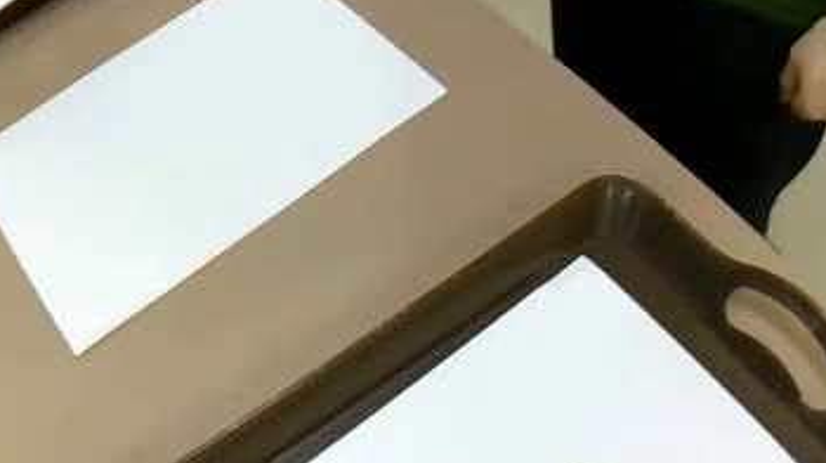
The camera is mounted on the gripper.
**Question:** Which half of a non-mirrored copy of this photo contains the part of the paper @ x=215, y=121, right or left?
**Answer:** Left

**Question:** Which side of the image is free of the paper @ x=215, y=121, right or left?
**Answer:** Right

